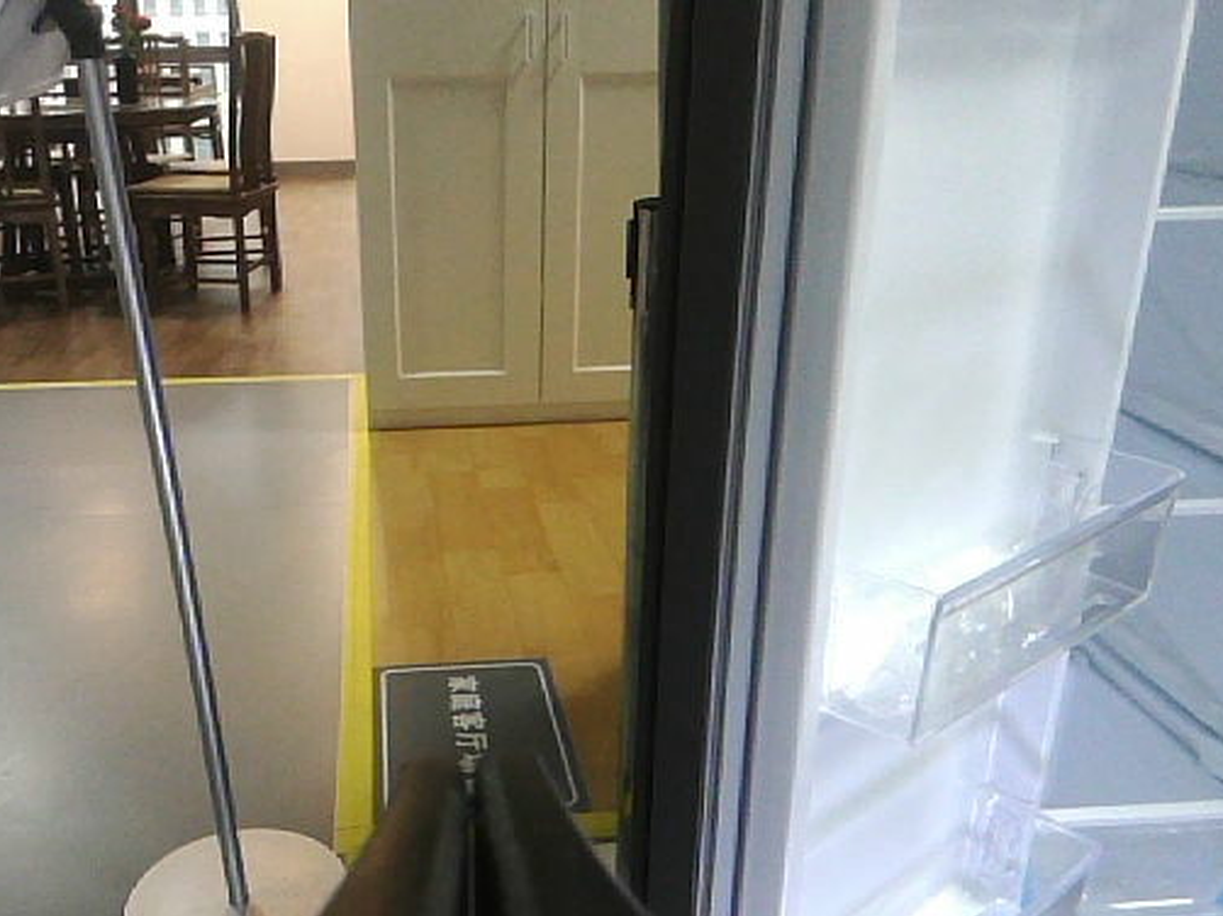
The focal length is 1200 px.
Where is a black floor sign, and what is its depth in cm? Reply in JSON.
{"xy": [459, 712], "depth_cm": 196.3}
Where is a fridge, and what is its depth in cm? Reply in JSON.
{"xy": [946, 814], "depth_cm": 85.4}
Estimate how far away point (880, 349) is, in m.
0.62
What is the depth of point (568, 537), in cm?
260.5
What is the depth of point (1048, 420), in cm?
76.3
